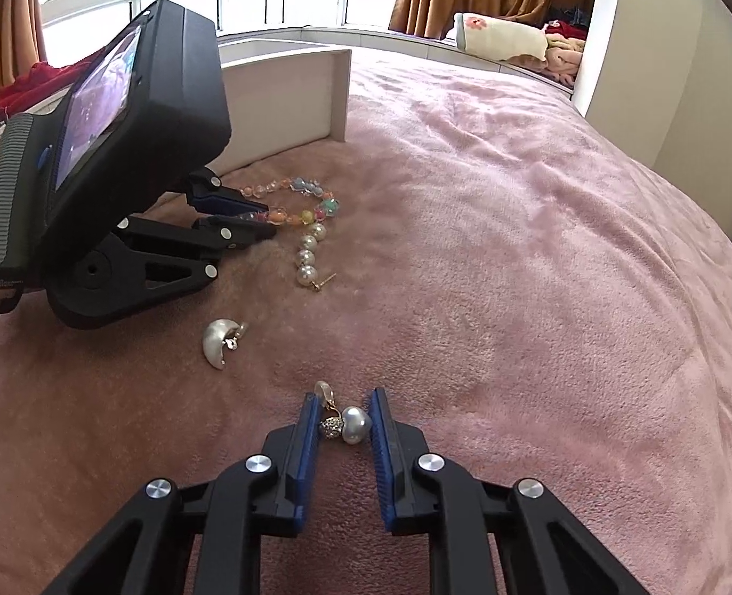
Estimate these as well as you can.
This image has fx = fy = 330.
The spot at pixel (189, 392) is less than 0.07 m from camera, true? no
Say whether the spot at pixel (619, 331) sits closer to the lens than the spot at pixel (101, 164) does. no
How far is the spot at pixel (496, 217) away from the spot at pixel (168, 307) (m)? 0.220 m
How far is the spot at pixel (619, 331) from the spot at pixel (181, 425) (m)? 0.219 m
